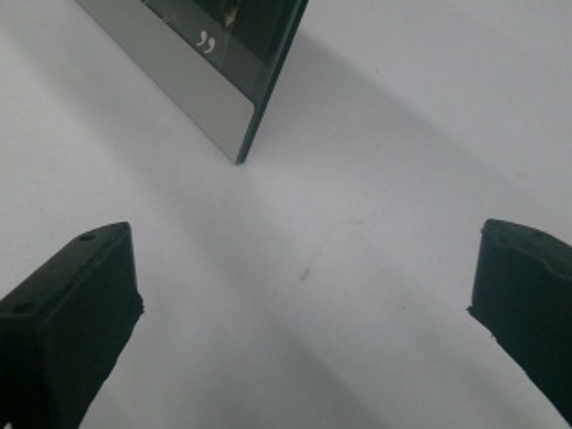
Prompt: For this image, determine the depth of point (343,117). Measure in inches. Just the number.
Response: 8.0

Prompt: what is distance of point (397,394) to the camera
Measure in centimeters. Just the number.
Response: 13.1

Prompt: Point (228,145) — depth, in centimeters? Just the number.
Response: 16.9

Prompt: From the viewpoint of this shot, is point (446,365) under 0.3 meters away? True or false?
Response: true

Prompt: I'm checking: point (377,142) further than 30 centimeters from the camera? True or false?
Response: false

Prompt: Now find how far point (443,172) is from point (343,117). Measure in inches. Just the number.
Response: 2.1

